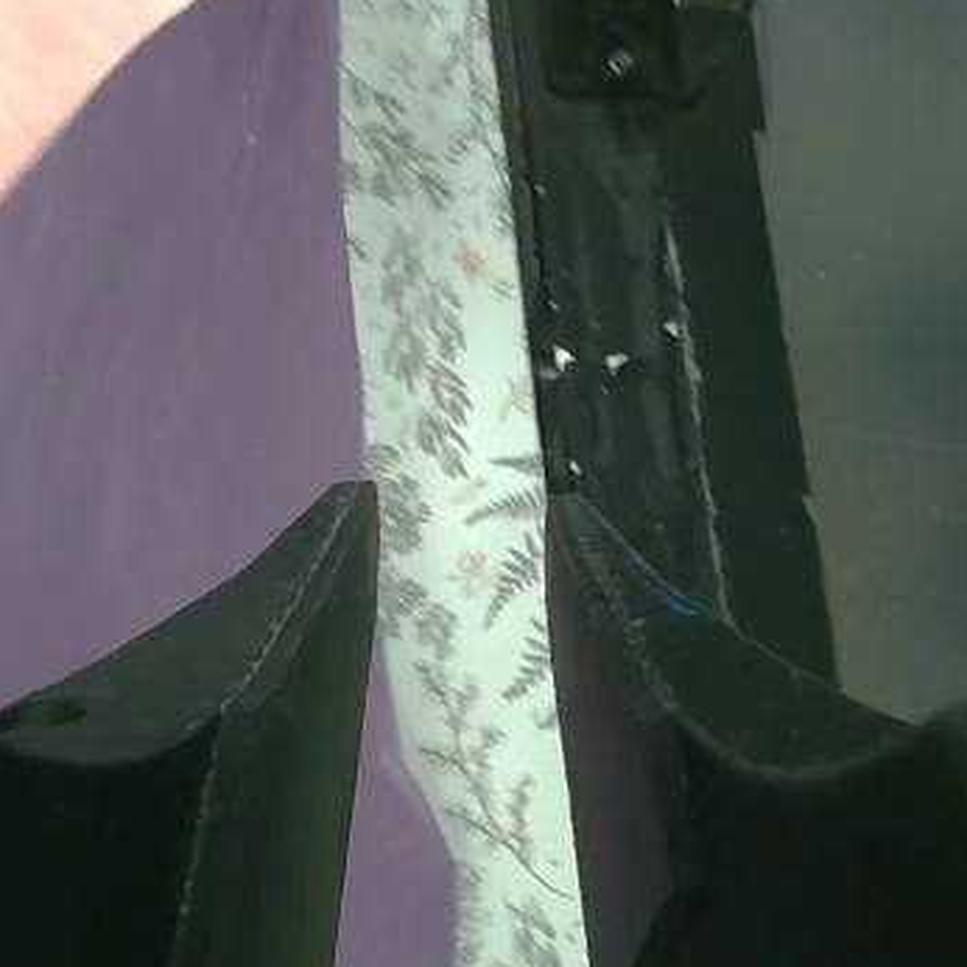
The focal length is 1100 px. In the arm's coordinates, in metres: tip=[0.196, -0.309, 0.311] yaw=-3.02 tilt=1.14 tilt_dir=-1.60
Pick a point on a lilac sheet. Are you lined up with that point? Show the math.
Lilac sheet: at (107, 401)
Spot straight below the gripper: (226, 595)
Error right in the picture ≈ -0.049 m
Error up in the picture ≈ 0.069 m
Picture right, in the arm's axes = (cos(yaw), sin(yaw)) = (cos(-3.02), sin(-3.02)) = (-0.993, -0.121)
Picture up, in the arm's axes = (-sin(yaw), cos(yaw)) = (0.121, -0.993)
Move = error right × picture right + error up × picture up = -0.049 × (-0.993, -0.121) + 0.069 × (0.121, -0.993) = (0.057, -0.063) m
Goal = tip + move = (0.196, -0.309) + (0.057, -0.063) = (0.253, -0.372) m
Distance to move = √(0.057² + (-0.063)²) = 0.085 m
Lined up (within 0.02 m)? 0.085 ≥ 0.02, so no
